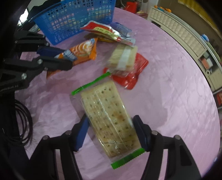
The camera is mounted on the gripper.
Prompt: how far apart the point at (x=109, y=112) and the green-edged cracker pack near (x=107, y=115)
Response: Approx. 0.4 centimeters.

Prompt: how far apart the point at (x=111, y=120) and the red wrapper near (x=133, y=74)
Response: Approx. 7.6 centimeters.

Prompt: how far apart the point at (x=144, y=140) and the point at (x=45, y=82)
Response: Approx. 18.4 centimeters.

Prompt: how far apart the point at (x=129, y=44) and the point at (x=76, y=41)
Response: Approx. 12.8 centimeters.

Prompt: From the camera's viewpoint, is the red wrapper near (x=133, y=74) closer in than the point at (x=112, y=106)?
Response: No.

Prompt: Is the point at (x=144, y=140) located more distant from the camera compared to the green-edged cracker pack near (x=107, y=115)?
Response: No.

